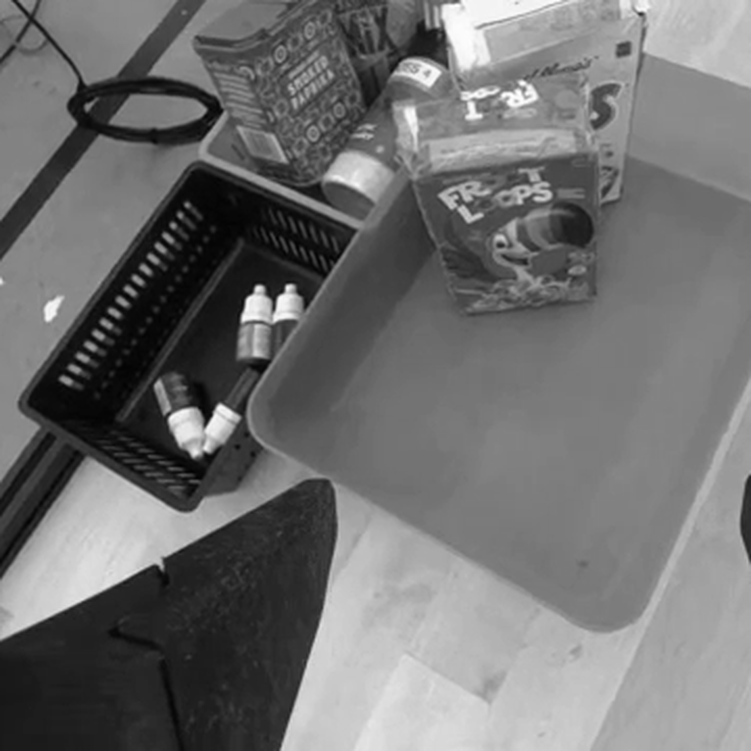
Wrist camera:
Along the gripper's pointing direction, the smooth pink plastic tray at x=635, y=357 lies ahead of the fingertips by 0.24 metres.
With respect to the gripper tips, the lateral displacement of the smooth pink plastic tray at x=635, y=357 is 0.07 metres right.
